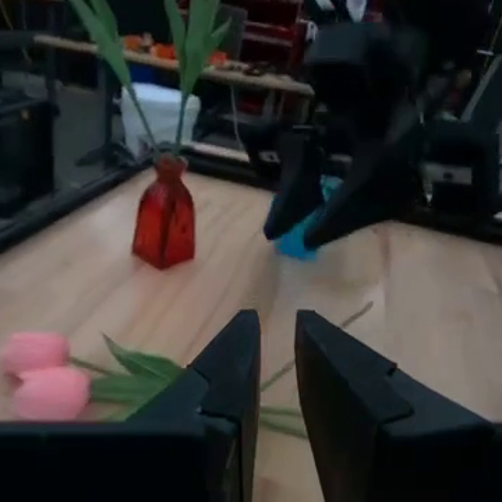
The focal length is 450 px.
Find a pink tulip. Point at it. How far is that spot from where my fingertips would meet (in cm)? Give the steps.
Where the fingertips would meet: at (281, 333), depth ≈ 11.0 cm
Pink tulip: at (52, 391), depth ≈ 29.3 cm
Ahead = object depth - fingertip depth = 29.3 - 11.0 = 18.3 cm
Right of the fingertips ≈ -13.2 cm
Down from the fingertips ≈ 7.0 cm
Total distance = √(ahead² + right² + down²) = √(18.3² + (-13.2)² + 7.0²) = 23.6 cm
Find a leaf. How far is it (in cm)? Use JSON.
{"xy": [145, 364], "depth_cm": 33.7}
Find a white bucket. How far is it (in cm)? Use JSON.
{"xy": [158, 98], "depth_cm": 247.5}
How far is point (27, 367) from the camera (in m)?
0.316
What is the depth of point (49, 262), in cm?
45.8
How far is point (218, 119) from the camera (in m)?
3.404
